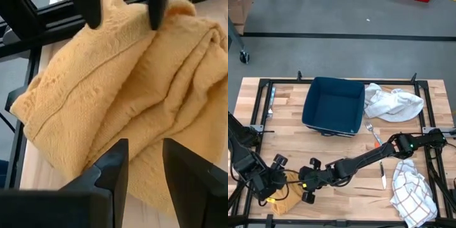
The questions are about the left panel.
**What forward distance along the approach axis separates the fingertips from the towel at (144, 135)? A rough figure will do.**
4 cm

**Does the hand's line of travel pass the towel at (144, 135) at a distance of 2.9 cm or less?**
Yes

